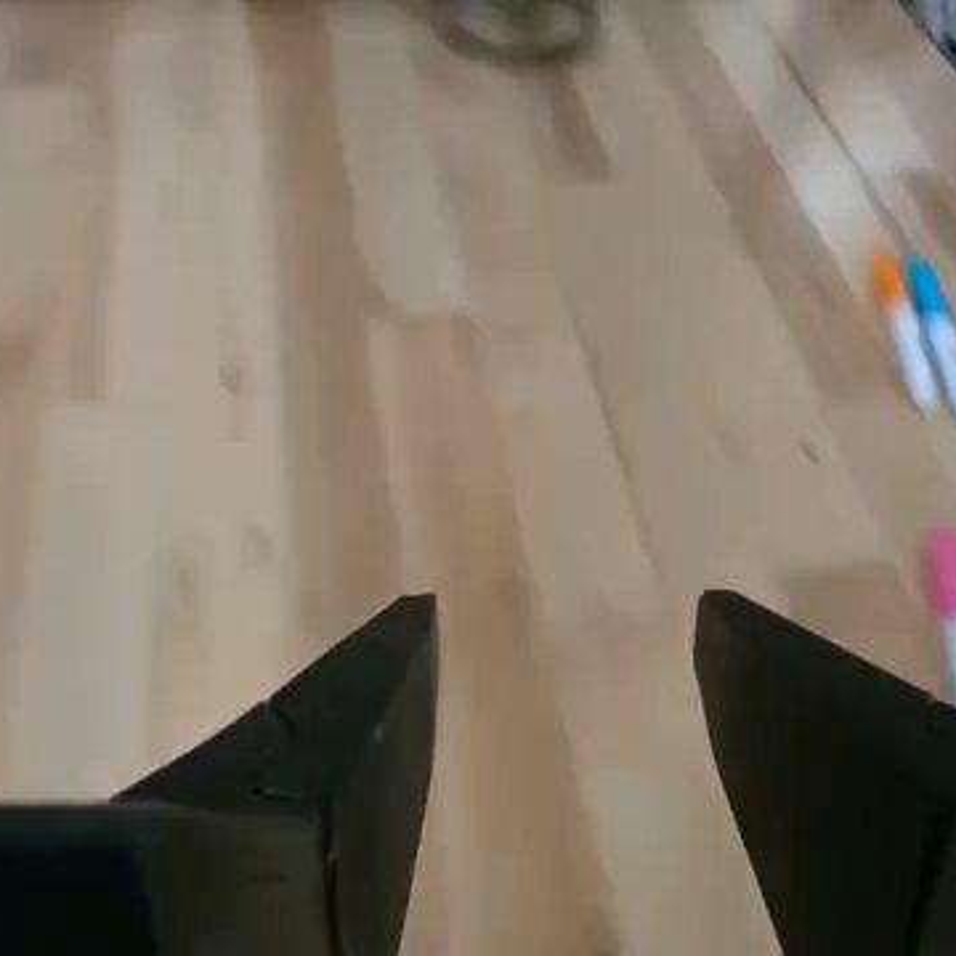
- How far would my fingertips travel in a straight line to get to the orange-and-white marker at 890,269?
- The orange-and-white marker at 890,269 is 356 millimeters away.
